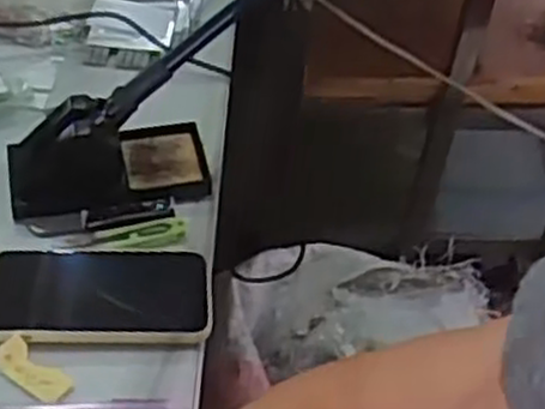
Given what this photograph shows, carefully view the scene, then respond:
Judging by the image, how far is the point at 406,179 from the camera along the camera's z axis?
1776 mm

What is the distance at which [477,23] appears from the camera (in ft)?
5.393

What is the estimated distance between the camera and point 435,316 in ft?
3.764

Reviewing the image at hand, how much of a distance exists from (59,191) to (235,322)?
0.450m

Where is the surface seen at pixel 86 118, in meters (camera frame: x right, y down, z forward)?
(-0.145, -0.068, 0.706)

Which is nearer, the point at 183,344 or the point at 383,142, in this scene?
the point at 183,344

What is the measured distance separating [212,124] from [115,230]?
0.577 ft

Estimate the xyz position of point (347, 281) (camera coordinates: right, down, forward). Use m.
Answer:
(0.091, 0.098, 1.177)

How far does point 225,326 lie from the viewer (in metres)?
1.130

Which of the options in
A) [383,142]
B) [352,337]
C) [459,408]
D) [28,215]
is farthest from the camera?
[383,142]

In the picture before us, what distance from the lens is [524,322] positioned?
373mm

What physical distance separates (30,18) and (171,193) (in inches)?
11.10

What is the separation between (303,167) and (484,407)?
4.242 ft

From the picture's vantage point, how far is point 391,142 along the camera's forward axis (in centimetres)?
167.7

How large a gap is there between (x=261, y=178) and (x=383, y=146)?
0.715 feet

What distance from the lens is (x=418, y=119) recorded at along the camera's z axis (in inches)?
64.60

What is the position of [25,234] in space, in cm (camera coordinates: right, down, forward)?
(-19.2, 2.2, 69.4)

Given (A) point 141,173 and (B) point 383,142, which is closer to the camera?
(A) point 141,173

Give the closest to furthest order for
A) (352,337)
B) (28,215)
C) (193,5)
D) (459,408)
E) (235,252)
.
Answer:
1. (459,408)
2. (28,215)
3. (193,5)
4. (352,337)
5. (235,252)

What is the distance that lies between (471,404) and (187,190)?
0.381m

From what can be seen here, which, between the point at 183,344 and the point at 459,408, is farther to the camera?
the point at 183,344

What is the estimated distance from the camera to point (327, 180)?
1.740 meters

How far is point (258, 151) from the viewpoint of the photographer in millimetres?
1634
